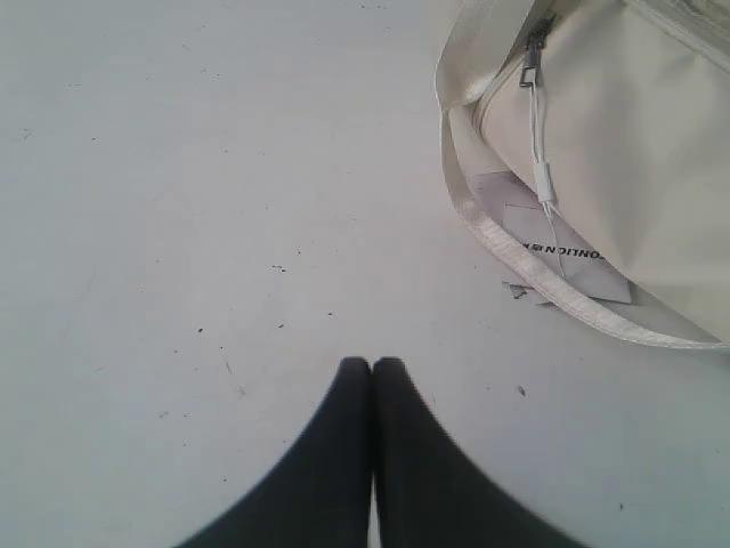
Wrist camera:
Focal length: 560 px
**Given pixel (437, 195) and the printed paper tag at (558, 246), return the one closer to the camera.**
Closer: the printed paper tag at (558, 246)

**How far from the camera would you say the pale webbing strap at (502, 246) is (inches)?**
12.1 inches or so.

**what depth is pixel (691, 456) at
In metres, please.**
About 0.240 metres.

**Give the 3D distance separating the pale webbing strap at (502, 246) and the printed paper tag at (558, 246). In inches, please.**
approx 1.2 inches

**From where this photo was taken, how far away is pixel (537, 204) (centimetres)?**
The camera is 33.2 centimetres from pixel (537, 204).

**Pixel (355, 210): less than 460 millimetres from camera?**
yes

